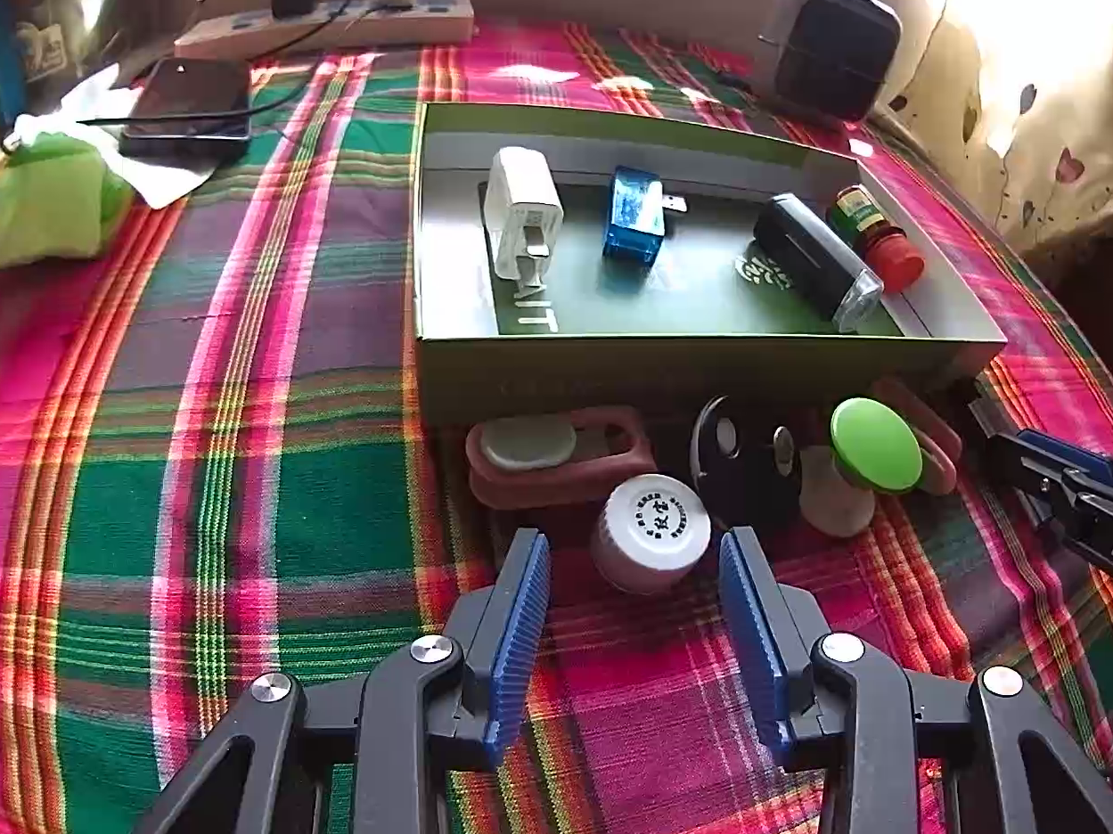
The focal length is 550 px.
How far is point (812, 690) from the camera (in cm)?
7.2
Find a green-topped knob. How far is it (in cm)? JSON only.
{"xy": [878, 444], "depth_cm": 14.9}
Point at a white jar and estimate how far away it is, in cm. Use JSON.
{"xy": [650, 530], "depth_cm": 12.7}
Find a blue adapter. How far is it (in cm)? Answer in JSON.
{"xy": [634, 214], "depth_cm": 21.0}
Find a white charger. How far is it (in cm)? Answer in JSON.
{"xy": [523, 214], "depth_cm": 17.0}
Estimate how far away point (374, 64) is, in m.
0.30
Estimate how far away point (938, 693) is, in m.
0.07
